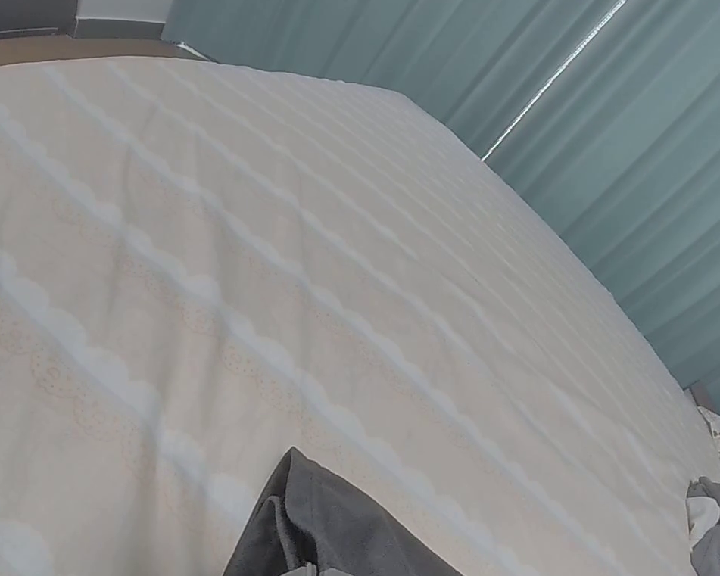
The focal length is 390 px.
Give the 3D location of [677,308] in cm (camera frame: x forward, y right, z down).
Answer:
(137.0, 127.9, 1.8)

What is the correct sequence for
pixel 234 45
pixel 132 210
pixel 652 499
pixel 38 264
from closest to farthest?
pixel 38 264 → pixel 132 210 → pixel 652 499 → pixel 234 45

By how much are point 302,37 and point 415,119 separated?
0.926 metres

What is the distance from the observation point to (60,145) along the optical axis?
0.237m

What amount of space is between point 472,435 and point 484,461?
0.069ft

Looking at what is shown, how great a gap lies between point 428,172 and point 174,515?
26.19 inches

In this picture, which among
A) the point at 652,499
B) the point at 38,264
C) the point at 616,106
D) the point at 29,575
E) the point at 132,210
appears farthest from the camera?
the point at 616,106

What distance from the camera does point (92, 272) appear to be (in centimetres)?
18.3

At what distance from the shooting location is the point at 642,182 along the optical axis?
1.278 metres

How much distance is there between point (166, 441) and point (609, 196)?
1.606 metres

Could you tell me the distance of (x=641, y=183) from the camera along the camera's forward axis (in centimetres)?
128.0

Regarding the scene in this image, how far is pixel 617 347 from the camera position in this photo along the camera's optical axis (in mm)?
757

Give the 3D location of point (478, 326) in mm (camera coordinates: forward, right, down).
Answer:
(391, 119, 36)

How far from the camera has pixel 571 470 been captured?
1.071 ft

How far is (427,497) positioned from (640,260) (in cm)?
157.1

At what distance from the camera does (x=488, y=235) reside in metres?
0.647

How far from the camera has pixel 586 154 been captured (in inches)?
52.10

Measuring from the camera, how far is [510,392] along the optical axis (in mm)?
346

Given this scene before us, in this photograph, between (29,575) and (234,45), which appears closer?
(29,575)

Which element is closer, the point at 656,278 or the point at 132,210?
the point at 132,210

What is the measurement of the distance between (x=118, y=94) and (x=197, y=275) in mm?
244

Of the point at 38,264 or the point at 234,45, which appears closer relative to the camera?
the point at 38,264

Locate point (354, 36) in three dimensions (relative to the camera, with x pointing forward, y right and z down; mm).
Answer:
(1490, -3, -1005)
